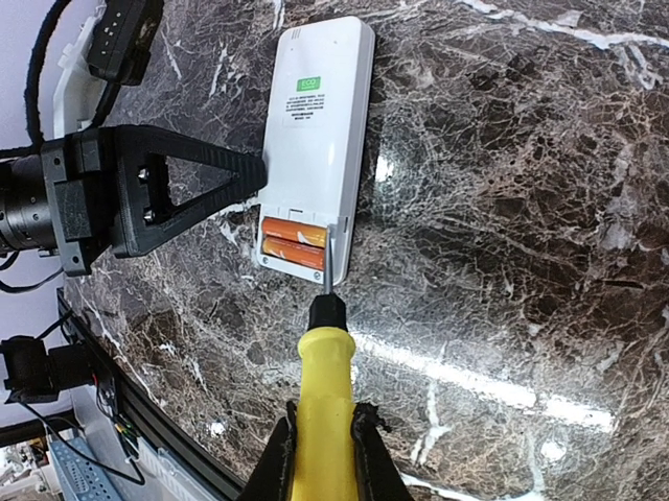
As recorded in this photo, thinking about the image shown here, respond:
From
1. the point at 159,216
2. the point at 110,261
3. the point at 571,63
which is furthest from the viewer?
the point at 110,261

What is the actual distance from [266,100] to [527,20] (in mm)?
155

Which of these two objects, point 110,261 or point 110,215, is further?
point 110,261

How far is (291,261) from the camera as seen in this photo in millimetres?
184

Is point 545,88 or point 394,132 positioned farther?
point 394,132

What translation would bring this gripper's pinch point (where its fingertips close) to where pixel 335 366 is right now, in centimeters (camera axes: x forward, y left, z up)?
(0.7, -0.3, 1.8)

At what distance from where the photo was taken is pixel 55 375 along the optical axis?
0.365 m

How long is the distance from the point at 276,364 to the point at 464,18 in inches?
8.67

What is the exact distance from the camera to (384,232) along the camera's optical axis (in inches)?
6.66

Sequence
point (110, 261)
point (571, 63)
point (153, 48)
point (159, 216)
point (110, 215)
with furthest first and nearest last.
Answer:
point (110, 261) → point (153, 48) → point (159, 216) → point (110, 215) → point (571, 63)

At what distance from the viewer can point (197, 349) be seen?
266 millimetres

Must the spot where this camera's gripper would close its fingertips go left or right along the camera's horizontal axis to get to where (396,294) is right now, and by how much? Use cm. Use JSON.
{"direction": "right", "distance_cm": 3.4}

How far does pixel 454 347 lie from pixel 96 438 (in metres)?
0.665

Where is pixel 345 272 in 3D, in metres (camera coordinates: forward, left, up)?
(0.178, -0.010, -0.011)

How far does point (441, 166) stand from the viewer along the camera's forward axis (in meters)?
0.150

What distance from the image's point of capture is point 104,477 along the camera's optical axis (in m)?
0.507

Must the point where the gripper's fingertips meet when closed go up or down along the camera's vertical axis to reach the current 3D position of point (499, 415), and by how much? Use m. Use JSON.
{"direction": "down", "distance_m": 0.024}

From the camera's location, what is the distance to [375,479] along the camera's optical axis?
62 mm

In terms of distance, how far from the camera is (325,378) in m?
0.097

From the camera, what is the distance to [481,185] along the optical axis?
0.141m

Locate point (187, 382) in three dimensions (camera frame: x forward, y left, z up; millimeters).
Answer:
(282, 119, -114)

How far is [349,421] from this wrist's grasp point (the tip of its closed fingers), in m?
0.012

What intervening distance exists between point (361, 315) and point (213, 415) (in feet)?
0.566

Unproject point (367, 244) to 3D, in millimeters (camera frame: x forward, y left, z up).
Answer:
(175, -21, 3)

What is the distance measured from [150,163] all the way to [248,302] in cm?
10.8

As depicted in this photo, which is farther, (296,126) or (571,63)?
(296,126)

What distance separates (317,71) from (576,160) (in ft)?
0.415
